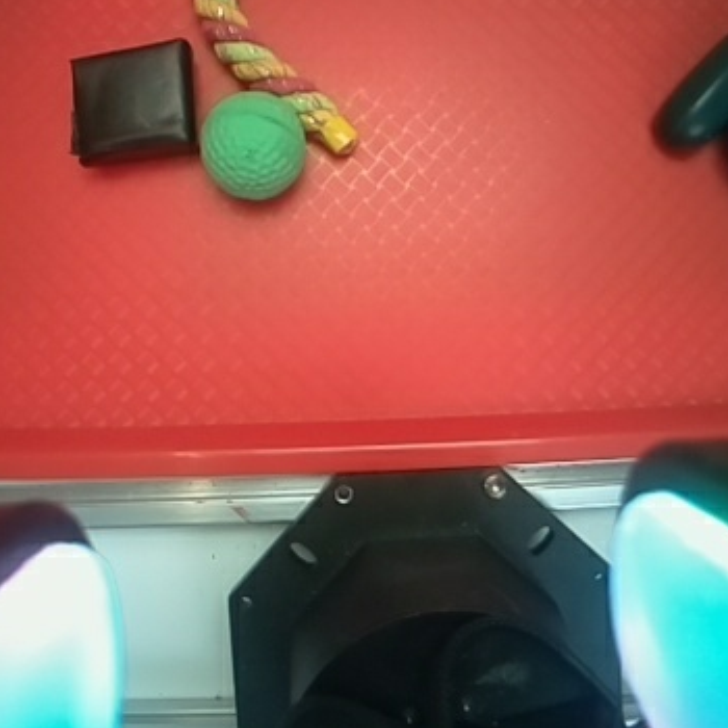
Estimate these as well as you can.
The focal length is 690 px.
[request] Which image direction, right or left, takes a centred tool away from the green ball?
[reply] right
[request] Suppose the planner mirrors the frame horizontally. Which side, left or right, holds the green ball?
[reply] right
